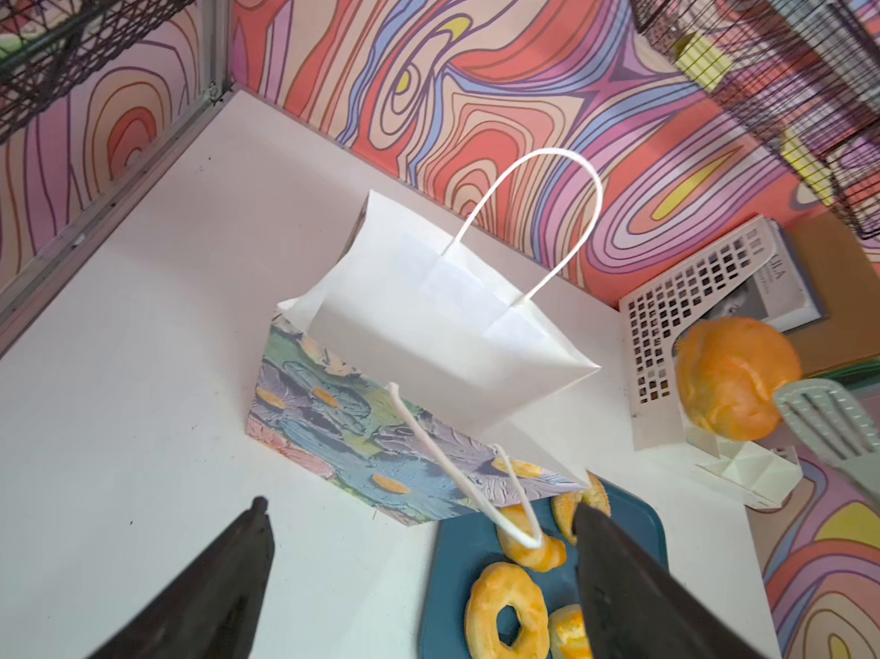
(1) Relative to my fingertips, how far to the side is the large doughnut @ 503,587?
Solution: 0.094 metres to the right
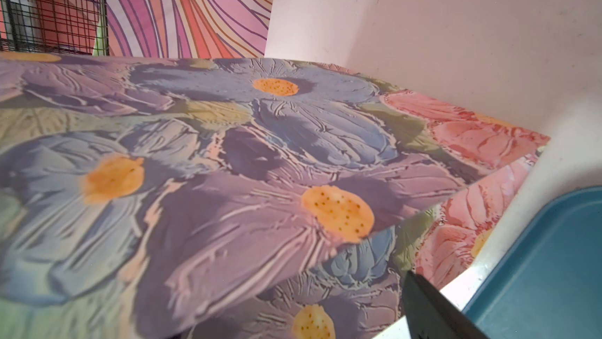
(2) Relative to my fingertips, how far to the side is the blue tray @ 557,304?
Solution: 0.162 metres to the right
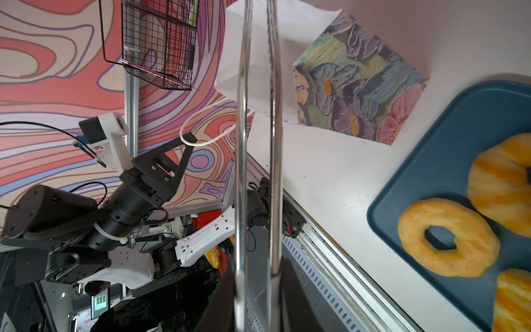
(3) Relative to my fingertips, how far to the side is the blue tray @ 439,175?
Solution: 0.287 metres to the right
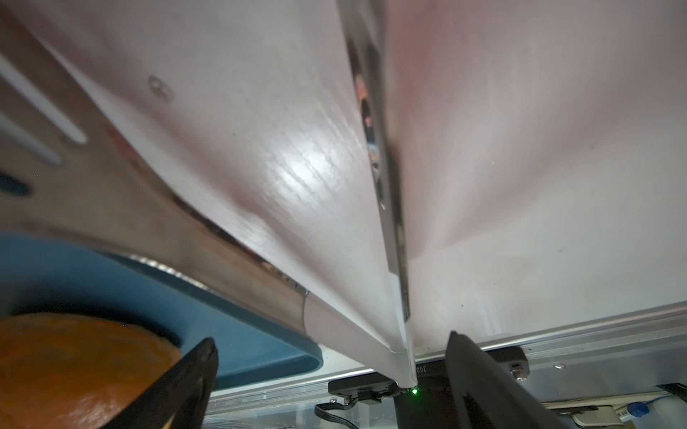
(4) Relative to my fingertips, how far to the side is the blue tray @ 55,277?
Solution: 0.135 metres to the left
